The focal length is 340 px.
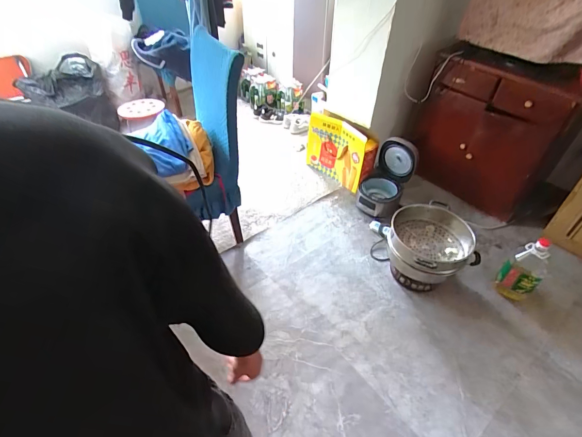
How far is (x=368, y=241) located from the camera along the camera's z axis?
6.207 feet

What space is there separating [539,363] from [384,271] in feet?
2.401

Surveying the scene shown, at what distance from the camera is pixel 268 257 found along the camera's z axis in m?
1.731

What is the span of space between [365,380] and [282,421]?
1.198 ft

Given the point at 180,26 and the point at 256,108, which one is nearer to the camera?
the point at 180,26

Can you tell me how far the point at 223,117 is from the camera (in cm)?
138.3

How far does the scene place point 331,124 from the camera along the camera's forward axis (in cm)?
201.9

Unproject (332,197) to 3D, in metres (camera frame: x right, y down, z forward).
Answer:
(0.262, -0.132, 2.104)

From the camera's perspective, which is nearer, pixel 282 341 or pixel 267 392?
pixel 267 392

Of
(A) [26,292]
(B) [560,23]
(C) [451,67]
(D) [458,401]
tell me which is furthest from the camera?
(C) [451,67]

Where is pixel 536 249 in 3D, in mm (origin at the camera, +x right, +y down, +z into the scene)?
(1067, 136, 1466)

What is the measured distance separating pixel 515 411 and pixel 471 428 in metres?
0.197

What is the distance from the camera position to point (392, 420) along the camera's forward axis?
1259 mm

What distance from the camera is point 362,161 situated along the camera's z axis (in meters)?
1.986

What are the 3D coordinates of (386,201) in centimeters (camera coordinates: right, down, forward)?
(56.3, -10.1, 197.9)

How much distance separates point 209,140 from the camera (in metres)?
1.486

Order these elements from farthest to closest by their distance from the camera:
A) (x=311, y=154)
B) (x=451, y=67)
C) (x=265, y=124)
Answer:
(x=265, y=124) → (x=311, y=154) → (x=451, y=67)

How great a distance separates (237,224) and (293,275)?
0.393m

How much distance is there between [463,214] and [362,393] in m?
1.284

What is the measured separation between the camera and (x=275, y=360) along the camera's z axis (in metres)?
1.407

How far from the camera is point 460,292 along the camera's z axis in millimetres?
1649

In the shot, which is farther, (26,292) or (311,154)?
(311,154)

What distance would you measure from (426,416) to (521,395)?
0.400 metres
